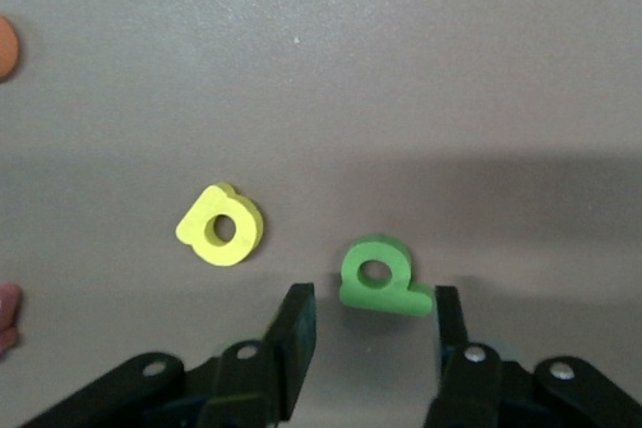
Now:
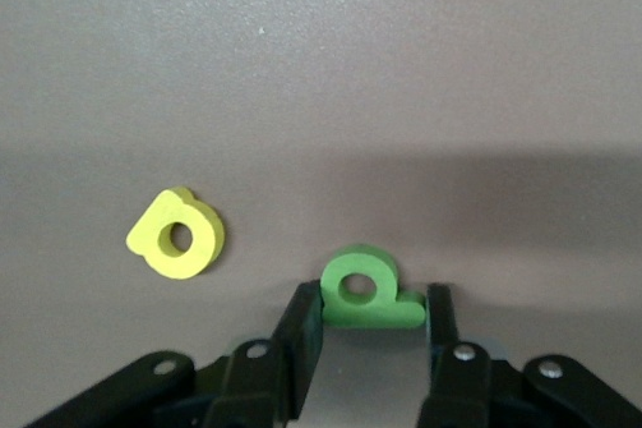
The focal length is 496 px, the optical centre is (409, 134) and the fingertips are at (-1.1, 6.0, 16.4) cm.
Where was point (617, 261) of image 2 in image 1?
[620, 250]
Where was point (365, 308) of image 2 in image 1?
[380, 292]
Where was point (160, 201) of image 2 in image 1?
[206, 195]
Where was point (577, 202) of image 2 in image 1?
[584, 193]
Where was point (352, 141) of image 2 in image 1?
[379, 139]
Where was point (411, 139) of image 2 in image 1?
[432, 138]
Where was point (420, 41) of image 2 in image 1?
[440, 48]
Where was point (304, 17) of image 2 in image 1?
[335, 27]
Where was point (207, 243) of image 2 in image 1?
[249, 233]
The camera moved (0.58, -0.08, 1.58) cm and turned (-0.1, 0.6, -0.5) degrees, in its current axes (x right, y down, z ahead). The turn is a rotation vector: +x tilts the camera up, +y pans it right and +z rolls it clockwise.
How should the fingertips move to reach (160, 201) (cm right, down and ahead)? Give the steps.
Match in image 1: (206, 195)
Lens distortion: small
Without the rotation = (206, 195) rotated by (0.1, -0.6, 0.5) degrees = (199, 193)
Shift in x = 199 − 160 = 39 px
Pixels from centre = 199 − 409 = -210 px
Depth = (focal length × move right − pixels from centre × move ahead) ÷ shift = (496 × 0.58 − (-210) × 1.58) ÷ 39 = (287.68 − (-331.8)) ÷ 39 = 619.48 ÷ 39 = 15.9 cm
Right of the camera = (x − centre x) × depth ÷ focal length = (160 − 409) × 15.9 ÷ 496 = -8.0 cm
Down from the camera = (y − centre y) × depth ÷ focal length = (201 − 134) × 15.9 ÷ 496 = 2.1 cm
Offset = (right, down, depth) − fingertips = (-8.0, 2.1, 15.9) − (-1.1, 6.0, 16.4) = (-6.9, -3.9, -0.5) cm
Is that point where the fingertips would close? no
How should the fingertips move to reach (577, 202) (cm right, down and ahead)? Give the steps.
Match in image 1: (584, 193)
Lens distortion: small
Without the rotation = (584, 193) rotated by (0.1, -0.6, 0.5) degrees = (578, 193)
Shift in y = 193 − 202 = -9 px, too small to triangulate
Depth by eye ≈ 15.5 cm
Right of the camera = (x − centre x) × depth ÷ focal length = (577 − 409) × 15.5 ÷ 496 = 5.2 cm
Down from the camera = (y − centre y) × depth ÷ focal length = (202 − 134) × 15.5 ÷ 496 = 2.1 cm
Offset = (right, down, depth) − fingertips = (5.2, 2.1, 15.5) − (-1.1, 6.0, 16.4) = (6.3, -3.9, -0.9) cm
Is that point where the fingertips would close? no
